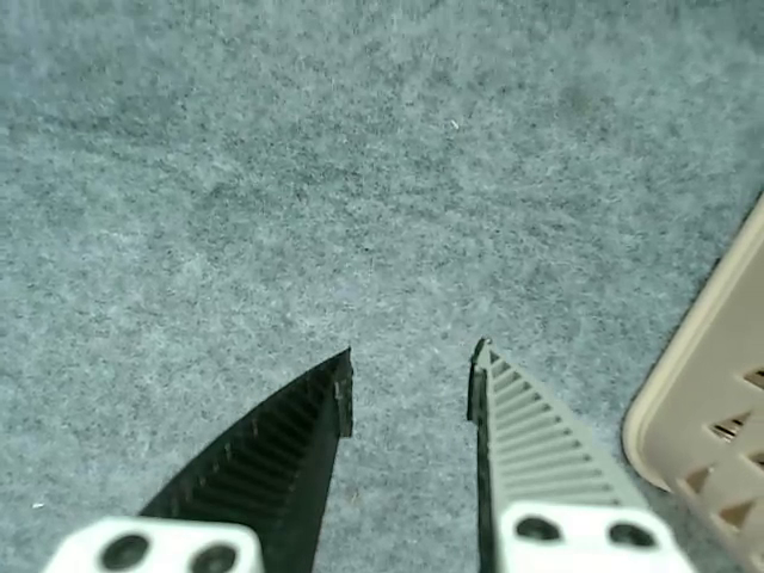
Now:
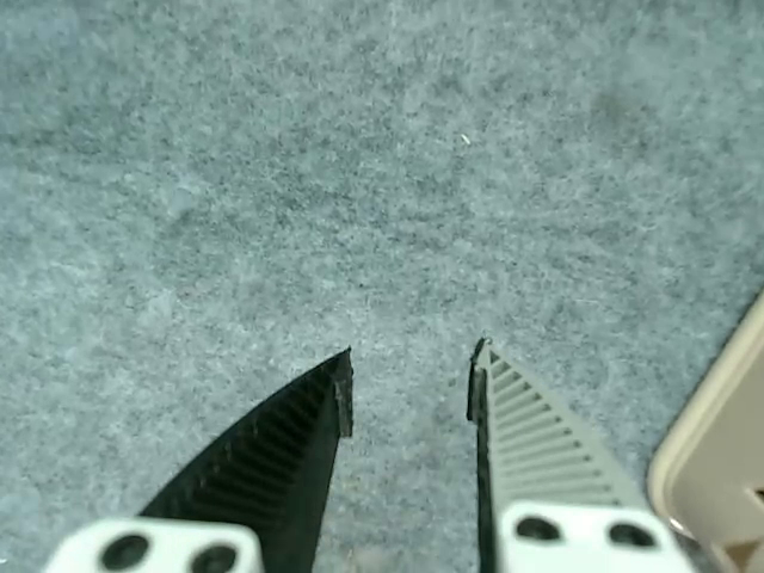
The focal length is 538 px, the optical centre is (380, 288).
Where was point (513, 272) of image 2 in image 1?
[497, 239]
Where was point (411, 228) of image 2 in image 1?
[409, 200]
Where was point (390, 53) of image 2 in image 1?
[392, 53]
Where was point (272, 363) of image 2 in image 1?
[289, 318]
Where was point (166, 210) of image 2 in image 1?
[201, 185]
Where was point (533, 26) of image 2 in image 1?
[509, 32]
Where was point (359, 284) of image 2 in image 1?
[365, 249]
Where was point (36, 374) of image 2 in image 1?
[81, 329]
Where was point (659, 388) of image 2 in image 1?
[625, 342]
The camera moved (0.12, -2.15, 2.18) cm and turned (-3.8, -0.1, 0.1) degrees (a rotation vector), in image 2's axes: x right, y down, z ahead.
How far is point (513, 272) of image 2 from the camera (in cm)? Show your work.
Same point in image 1: (497, 239)
Lens distortion: small
Corrected for the turn = (497, 239) rotated by (3.8, 0.1, -0.1) degrees = (499, 203)
Shift in y = 203 - 272 = -69 px
Pixels from centre = 203 - 288 = -85 px
Depth = (focal length × move down - pixels from centre × move ahead) / shift = (538 × (-2.15) - (-85) × 2.18) / (-69) = (-1156.7 - (-185.3)) / (-69) = -971.4 / (-69) = 14.1 cm
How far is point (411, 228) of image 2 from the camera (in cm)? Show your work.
Same point in image 1: (409, 200)
Lens distortion: small
Corrected for the turn = (409, 200) rotated by (3.8, 0.1, -0.1) degrees = (410, 163)
Shift in y = 163 - 228 = -65 px
Pixels from centre = 163 - 288 = -125 px
Depth = (focal length × move down - pixels from centre × move ahead) / shift = (538 × (-2.15) - (-125) × 2.18) / (-65) = (-1156.7 - (-272.5)) / (-65) = -884.2 / (-65) = 13.6 cm
